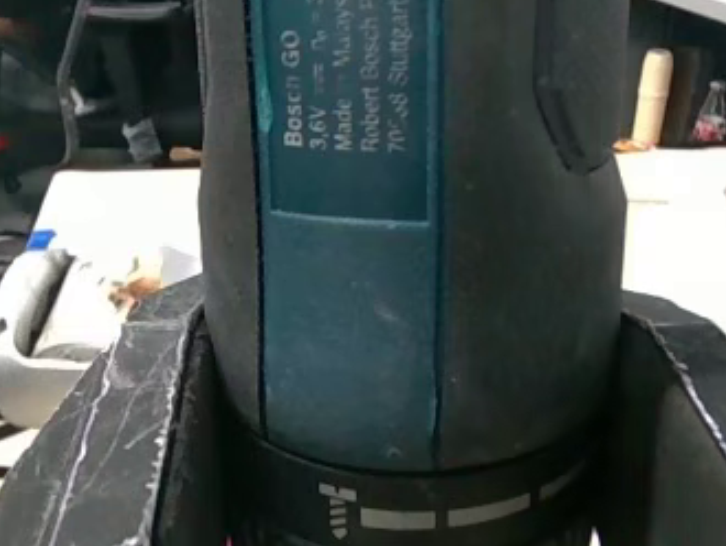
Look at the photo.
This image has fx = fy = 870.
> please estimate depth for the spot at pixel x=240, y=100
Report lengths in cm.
Around 6.4 cm
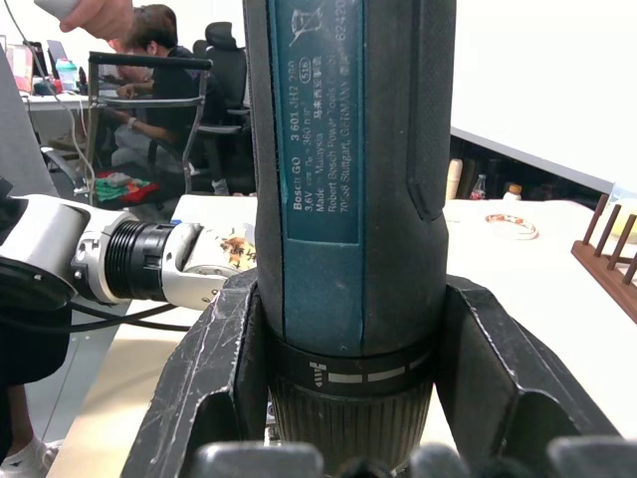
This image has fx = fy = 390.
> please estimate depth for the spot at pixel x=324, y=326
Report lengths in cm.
Around 6.9 cm
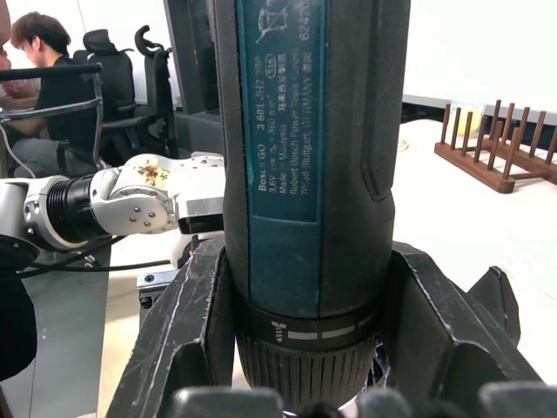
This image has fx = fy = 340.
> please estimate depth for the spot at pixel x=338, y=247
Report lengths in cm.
Around 6.4 cm
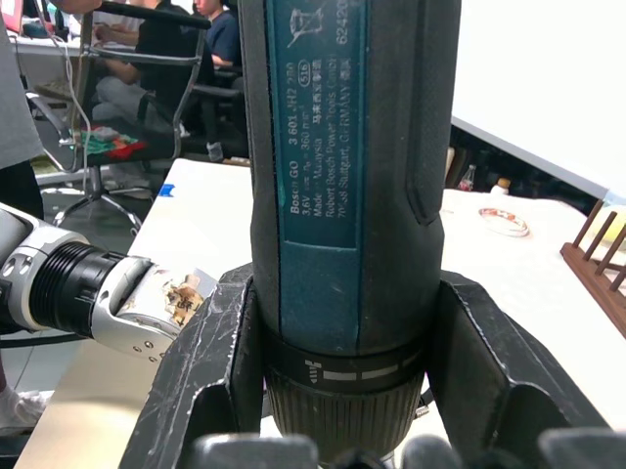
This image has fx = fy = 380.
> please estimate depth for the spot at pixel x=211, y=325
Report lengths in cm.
Around 6.7 cm
